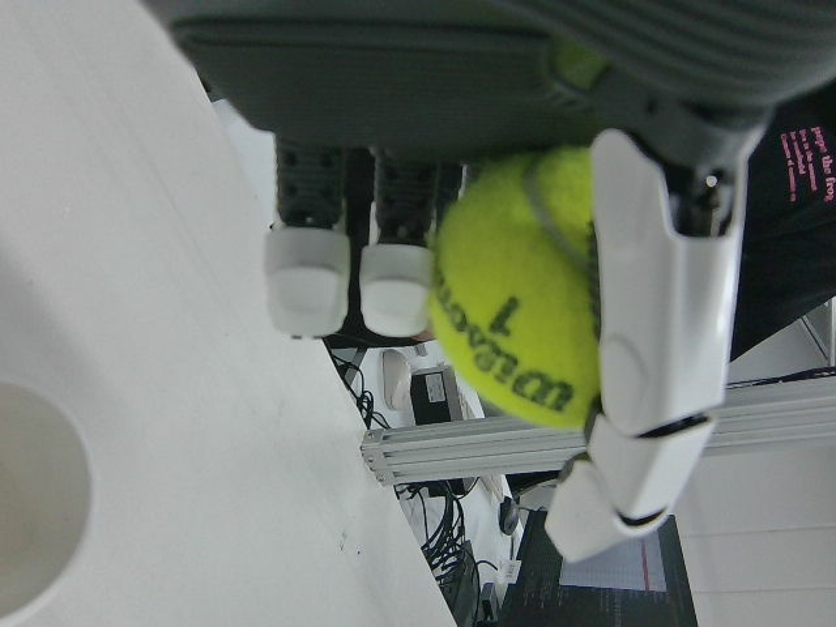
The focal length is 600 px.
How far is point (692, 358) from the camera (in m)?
0.085
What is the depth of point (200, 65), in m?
0.083
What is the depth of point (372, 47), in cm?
7.8
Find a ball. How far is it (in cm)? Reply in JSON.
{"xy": [515, 281], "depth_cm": 10.6}
